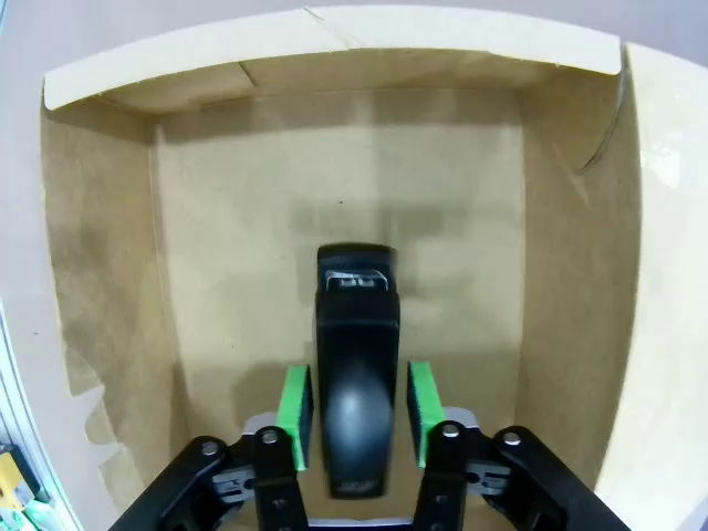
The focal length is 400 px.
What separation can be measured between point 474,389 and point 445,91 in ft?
0.50

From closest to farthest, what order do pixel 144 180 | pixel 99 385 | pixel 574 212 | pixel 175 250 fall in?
pixel 99 385 → pixel 574 212 → pixel 144 180 → pixel 175 250

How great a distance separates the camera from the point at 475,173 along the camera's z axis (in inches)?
7.09

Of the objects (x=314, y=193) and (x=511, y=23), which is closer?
(x=511, y=23)

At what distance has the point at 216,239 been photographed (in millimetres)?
184

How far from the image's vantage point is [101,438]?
11.6 cm

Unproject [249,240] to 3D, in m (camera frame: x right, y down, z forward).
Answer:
(-0.050, -0.016, 0.185)

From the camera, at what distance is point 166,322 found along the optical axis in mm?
181

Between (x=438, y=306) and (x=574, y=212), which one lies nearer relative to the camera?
(x=574, y=212)

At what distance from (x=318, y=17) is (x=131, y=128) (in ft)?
0.35

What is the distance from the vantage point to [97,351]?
0.12 meters

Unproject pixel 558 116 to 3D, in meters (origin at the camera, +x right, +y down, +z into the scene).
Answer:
(0.083, -0.065, 0.141)

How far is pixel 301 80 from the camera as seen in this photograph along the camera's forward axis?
0.450 ft

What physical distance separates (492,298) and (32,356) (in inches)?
10.91

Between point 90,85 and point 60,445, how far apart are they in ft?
0.80

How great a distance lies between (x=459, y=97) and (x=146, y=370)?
0.19 metres

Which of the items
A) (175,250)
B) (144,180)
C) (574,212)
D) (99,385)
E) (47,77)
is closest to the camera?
(47,77)

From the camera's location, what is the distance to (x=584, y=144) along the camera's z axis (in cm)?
12.7

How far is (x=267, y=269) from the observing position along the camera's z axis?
188mm

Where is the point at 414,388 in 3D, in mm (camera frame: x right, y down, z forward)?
(23, 44, 150)

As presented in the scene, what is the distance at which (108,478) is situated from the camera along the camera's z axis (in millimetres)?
115

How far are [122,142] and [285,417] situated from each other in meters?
0.13
